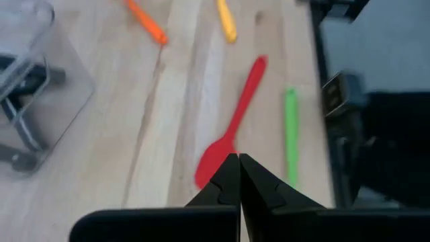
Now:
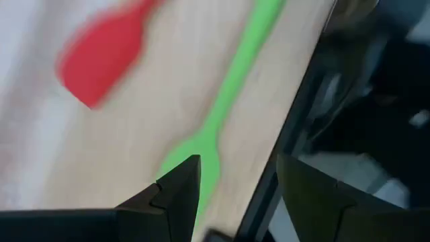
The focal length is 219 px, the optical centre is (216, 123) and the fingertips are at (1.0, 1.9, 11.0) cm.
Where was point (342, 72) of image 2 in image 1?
[345, 136]
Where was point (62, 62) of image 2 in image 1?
[195, 177]
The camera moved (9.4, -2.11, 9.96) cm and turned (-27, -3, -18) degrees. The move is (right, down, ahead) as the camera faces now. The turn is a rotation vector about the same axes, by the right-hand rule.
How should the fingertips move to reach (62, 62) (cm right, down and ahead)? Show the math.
In image 1: (195, 177)
Lens distortion: small
Corrected for the turn = (195, 177) rotated by (27, 3, 18) degrees = (207, 66)
Parallax in x = 207 - 62 = 145 px
Pixels from centre = 207 - 216 = -9 px
Depth = (focal length * move right - pixels from centre * move ahead) / parallax = (219 * 9.4 - (-9) * 9.96) / 145 = (2058.6 - (-89.64)) / 145 = 2148.24 / 145 = 14.8 cm
Right of the camera ~ -10.6 cm
Down from the camera ~ -4.2 cm
From the fingertips = (right, down, depth) - fingertips = (-10.6, -4.2, 14.8) - (1.0, 1.9, 11.0) = (-11.6, -6.1, 3.8) cm
Would closing now pinch that exact spot? no
